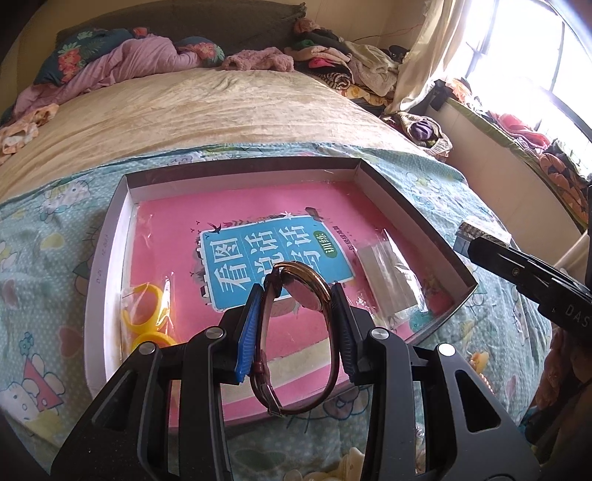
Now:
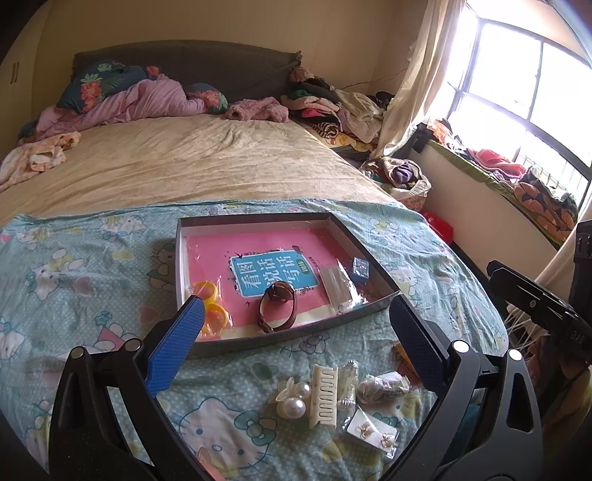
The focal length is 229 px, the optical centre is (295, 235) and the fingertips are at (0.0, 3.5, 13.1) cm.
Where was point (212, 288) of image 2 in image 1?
[156, 298]
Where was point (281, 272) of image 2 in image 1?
[288, 257]
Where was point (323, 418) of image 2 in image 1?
out of view
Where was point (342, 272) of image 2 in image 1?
[394, 253]
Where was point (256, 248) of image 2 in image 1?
[247, 214]
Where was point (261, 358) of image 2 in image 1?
[251, 443]
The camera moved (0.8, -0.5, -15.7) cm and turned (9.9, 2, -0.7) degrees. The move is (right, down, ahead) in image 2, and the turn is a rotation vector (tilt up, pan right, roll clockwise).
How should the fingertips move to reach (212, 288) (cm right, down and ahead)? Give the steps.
In image 1: (156, 298)
Lens distortion: too large to triangulate
Depth by eye ~ 26.9 cm
Right of the camera ~ -10.5 cm
Down from the camera ~ 6.7 cm
From the fingertips = (right, down, depth) - fingertips = (-10.5, 6.7, 26.9) - (0.0, 3.5, 13.1) = (-10.5, 3.2, 13.8) cm
Is that point where the fingertips would close? no
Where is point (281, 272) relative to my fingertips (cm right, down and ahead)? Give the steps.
In image 1: (288, 257)
Lens distortion: small
Without the rotation = (288, 257) rotated by (-9.9, -2, 0.7) degrees = (279, 298)
Shift in y = 298 - 272 = 26 px
Pixels from centre = 298 - 235 = 63 px
Depth = (focal length * move down - pixels from centre * move ahead) / shift = (229 * (-0.5) - 63 * (-15.7)) / 26 = (-114.5 - (-989.1)) / 26 = 874.6 / 26 = 33.6 cm
Right of the camera = (x - centre x) * depth / focal length = (281 - 295) * 33.6 / 229 = -2.1 cm
Down from the camera = (y - centre y) * depth / focal length = (272 - 235) * 33.6 / 229 = 5.4 cm
From the fingertips = (right, down, depth) - fingertips = (-2.1, 5.4, 33.6) - (0.0, 3.5, 13.1) = (-2.1, 1.9, 20.5) cm
Is that point where the fingertips would close? no
